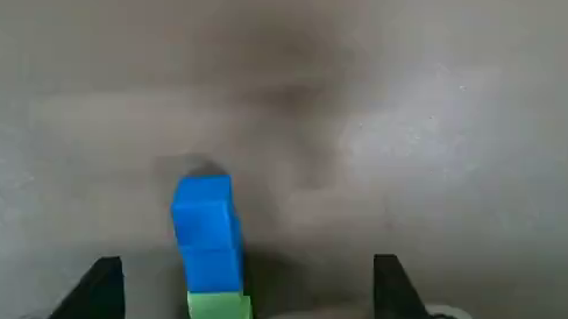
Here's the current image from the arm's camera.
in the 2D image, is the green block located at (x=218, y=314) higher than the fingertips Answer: No.
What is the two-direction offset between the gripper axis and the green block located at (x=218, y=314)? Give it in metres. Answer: Left 0.013 metres / down 0.024 metres.
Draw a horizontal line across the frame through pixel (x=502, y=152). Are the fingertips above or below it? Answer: Below.
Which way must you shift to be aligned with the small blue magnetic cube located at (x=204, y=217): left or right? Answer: Left.
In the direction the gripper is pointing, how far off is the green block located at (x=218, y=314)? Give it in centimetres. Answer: 0.6 centimetres.
